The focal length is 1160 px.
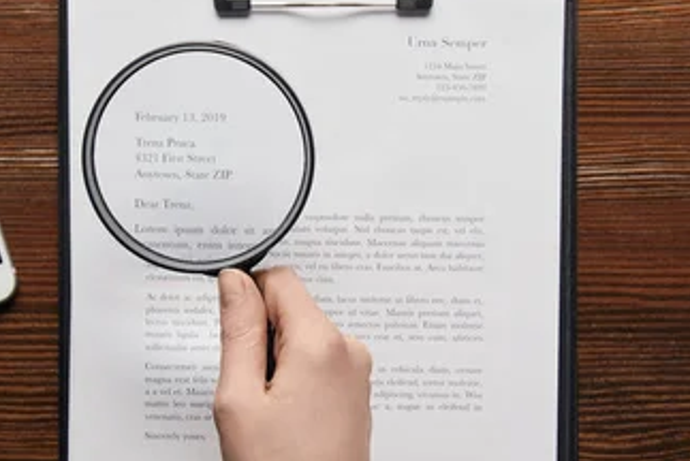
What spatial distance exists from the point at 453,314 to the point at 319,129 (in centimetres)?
15

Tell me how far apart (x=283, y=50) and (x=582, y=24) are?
0.20 metres

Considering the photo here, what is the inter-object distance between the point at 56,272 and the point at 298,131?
8.1 inches

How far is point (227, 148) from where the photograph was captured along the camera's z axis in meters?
0.66

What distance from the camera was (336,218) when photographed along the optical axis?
0.74 m

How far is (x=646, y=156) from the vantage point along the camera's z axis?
0.76 m

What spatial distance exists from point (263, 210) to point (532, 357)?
8.3 inches

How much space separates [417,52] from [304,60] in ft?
0.24

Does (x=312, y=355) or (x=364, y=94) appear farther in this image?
(x=364, y=94)

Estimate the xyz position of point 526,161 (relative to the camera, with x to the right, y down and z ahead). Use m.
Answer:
(0.12, -0.04, 0.75)

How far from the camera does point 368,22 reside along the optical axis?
75 cm

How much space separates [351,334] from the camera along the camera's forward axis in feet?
2.42

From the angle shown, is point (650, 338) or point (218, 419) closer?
point (218, 419)

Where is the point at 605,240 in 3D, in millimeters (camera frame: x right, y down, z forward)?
(169, 6, 759)

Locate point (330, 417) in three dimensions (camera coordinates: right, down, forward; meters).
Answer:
(-0.01, 0.10, 0.62)

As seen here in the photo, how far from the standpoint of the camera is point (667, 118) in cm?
76

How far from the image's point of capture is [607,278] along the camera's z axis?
76cm

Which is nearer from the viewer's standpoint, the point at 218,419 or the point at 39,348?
the point at 218,419

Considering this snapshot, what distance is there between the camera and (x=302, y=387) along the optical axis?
2.03 ft

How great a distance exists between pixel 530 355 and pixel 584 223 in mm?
93

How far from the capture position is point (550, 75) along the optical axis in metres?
0.75
